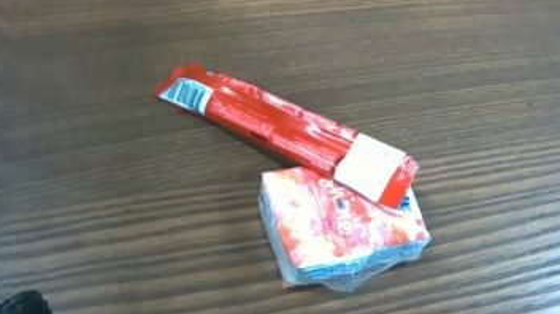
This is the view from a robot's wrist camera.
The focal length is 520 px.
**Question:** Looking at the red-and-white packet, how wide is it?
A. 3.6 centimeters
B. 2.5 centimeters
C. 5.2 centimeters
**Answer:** B.

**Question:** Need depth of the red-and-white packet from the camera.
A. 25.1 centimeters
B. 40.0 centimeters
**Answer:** A.

